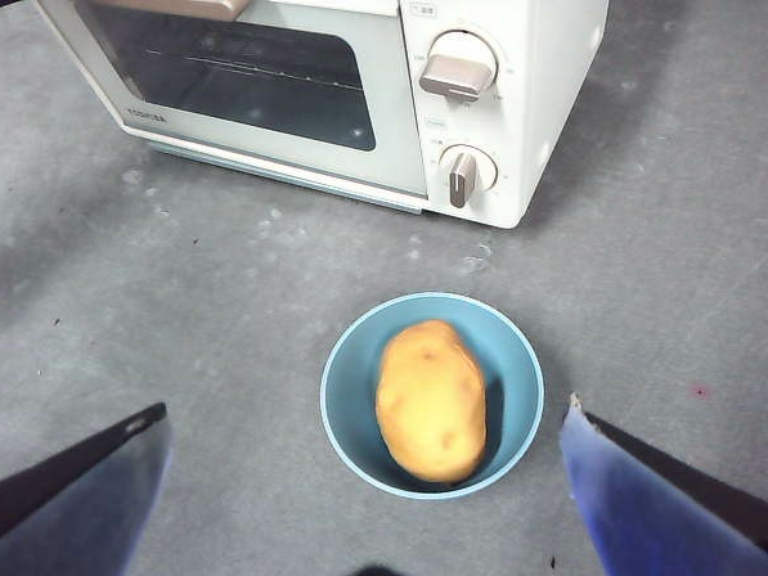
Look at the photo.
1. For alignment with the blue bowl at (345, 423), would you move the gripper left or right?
left
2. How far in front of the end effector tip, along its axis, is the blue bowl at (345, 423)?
about 16.8 centimeters
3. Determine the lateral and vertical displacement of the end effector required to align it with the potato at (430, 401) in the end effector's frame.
right 3.4 centimeters; down 8.6 centimeters
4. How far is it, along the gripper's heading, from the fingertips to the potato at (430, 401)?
about 15.4 centimeters
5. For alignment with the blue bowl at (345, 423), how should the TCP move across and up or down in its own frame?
left 1.2 centimeters; down 10.9 centimeters
